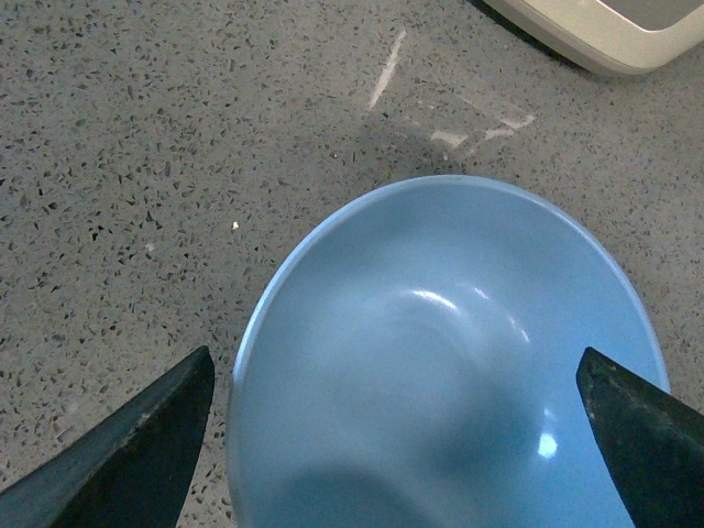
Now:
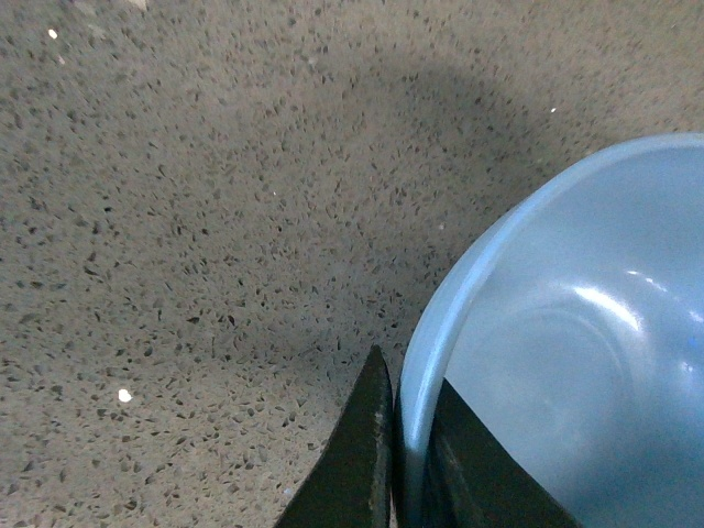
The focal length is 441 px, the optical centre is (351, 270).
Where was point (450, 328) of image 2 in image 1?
moved
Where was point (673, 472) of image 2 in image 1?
out of view
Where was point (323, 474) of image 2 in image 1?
on the gripper
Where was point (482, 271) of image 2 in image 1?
moved
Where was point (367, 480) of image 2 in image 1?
on the gripper
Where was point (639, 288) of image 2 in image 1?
out of view
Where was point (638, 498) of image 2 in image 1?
out of view
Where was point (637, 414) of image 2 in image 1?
out of view
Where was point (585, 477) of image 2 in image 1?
out of view
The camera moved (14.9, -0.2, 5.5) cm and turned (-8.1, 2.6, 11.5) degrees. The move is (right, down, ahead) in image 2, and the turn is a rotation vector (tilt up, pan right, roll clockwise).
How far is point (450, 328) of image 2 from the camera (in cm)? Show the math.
In image 1: it moved, so can't triangulate
Depth by eye ~ 7.5 cm
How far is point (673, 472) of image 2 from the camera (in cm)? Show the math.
In image 1: out of view, so can't triangulate
Depth by eye ~ 13.6 cm
